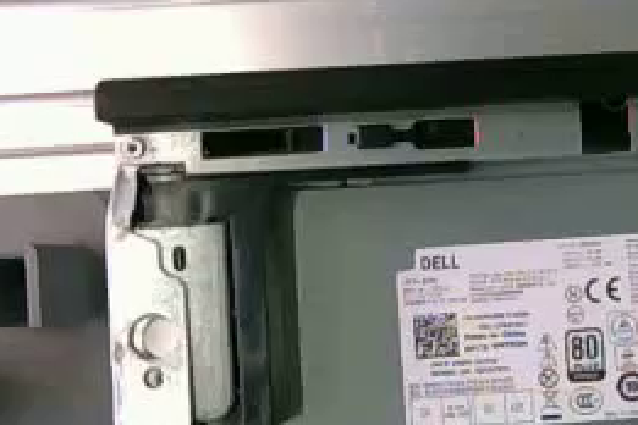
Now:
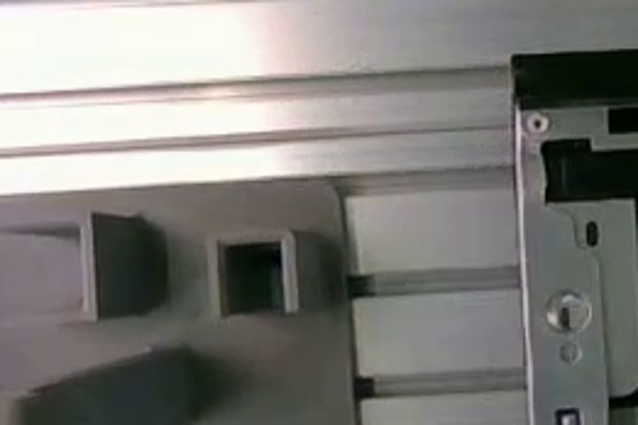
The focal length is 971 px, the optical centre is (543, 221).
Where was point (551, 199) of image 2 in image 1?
[138, 223]
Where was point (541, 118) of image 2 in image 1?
[135, 142]
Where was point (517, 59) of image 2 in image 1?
[101, 84]
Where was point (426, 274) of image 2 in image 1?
hidden
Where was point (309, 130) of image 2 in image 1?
[83, 144]
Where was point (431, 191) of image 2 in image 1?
hidden
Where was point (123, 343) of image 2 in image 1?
out of view
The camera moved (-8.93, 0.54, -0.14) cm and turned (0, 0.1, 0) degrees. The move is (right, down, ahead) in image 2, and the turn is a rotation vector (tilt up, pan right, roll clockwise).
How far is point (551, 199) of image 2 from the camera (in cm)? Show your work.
Same point in image 1: (138, 223)
Lens distortion: small
Corrected for the turn = (138, 223) rotated by (0, -0.1, 0) degrees = (136, 223)
Shift in x = 136 - 551 = -415 px
Pixels from centre = 136 - 543 = -407 px
Depth = (focal length * move right - pixels from centre * move ahead) / shift = (971 * (-8.93) - (-407) * (-0.14)) / (-415) = (-8671.03 - 56.98) / (-415) = -8728.01 / (-415) = 21.0 cm
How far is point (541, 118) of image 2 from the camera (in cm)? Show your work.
Same point in image 1: (135, 142)
Lens distortion: small
Corrected for the turn = (135, 142) rotated by (0, -0.1, 0) degrees = (133, 142)
Shift in x = 133 - 541 = -408 px
Pixels from centre = 133 - 543 = -410 px
Depth = (focal length * move right - pixels from centre * move ahead) / shift = (971 * (-8.93) - (-410) * (-0.14)) / (-408) = (-8671.03 - 57.4) / (-408) = -8728.43 / (-408) = 21.4 cm
